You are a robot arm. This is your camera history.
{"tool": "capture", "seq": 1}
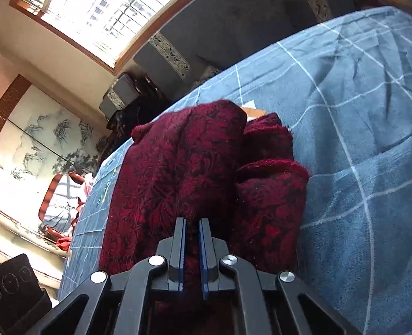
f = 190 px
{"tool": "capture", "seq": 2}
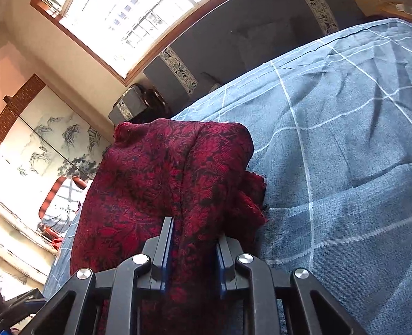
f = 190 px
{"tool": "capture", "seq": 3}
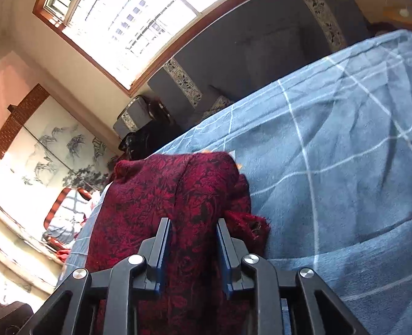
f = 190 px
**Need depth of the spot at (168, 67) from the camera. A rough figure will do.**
1210 mm.

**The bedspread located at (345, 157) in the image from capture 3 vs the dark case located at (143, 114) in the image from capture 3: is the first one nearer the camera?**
Yes.

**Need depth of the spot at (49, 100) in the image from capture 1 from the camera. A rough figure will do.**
1520 mm.

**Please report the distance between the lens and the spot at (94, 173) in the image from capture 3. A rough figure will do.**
1958 mm.

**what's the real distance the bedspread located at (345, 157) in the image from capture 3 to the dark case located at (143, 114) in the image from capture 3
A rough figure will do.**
1624 mm.

